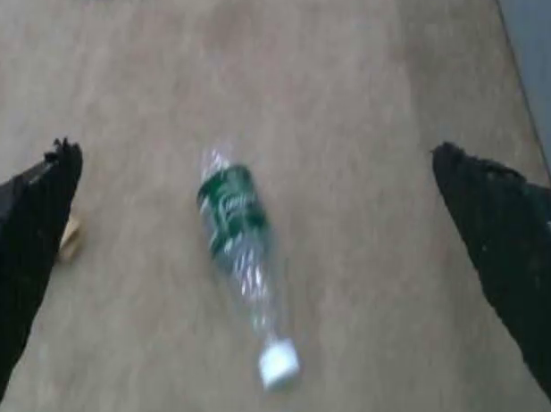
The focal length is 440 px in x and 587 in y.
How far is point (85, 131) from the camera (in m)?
0.564
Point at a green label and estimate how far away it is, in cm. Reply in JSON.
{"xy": [230, 207], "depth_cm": 38.9}
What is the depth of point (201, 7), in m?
0.633
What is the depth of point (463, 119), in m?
0.454
